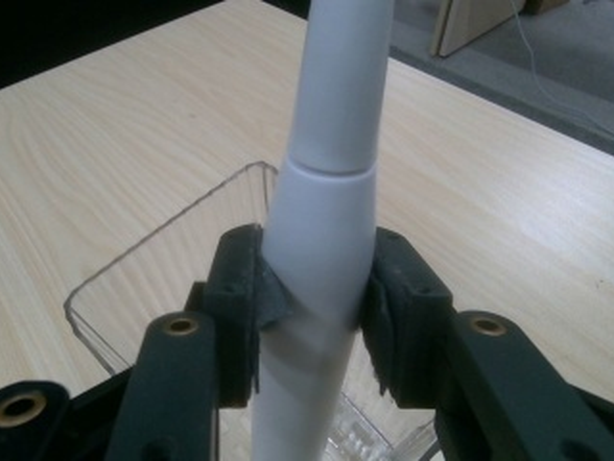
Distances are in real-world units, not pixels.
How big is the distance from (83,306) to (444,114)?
1.092ft

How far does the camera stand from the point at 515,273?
273 mm

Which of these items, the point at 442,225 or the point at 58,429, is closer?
the point at 58,429

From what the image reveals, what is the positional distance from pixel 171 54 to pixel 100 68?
0.078m

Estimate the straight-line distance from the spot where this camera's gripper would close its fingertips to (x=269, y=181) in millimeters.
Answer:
56

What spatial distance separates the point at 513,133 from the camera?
35.8cm

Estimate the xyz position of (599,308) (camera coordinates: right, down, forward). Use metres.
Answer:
(0.170, 0.045, 0.258)

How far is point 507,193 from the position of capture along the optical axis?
31.6cm

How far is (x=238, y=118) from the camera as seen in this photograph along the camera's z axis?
374 mm

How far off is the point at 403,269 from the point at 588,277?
24.3 cm

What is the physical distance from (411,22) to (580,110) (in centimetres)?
76.3

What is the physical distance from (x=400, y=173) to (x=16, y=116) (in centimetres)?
36.2

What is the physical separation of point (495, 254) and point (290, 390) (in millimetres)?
221

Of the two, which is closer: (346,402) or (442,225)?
(346,402)

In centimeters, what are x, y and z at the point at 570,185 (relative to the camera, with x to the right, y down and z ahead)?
(19.1, -3.3, 32.1)

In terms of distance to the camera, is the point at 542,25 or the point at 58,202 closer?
the point at 58,202

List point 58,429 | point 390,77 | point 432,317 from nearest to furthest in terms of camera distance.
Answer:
point 58,429 → point 432,317 → point 390,77

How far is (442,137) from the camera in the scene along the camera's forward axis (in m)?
0.355

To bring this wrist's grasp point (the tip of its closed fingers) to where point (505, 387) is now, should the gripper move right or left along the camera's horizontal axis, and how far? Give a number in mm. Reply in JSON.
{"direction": "right", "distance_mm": 28}

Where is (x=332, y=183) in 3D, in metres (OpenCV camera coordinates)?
(0.005, -0.009, 0.079)

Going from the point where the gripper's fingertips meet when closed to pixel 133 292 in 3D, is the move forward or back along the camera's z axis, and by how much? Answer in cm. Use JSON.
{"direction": "forward", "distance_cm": 4.2}

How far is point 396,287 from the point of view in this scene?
0.081 m

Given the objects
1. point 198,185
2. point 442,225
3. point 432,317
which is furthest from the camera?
point 198,185

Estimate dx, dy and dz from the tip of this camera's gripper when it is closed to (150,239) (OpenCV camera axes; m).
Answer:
(-0.055, -0.003, 0.033)

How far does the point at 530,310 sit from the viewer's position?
0.840 feet

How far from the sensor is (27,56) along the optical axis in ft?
1.866

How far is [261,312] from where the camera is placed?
8.7 centimetres
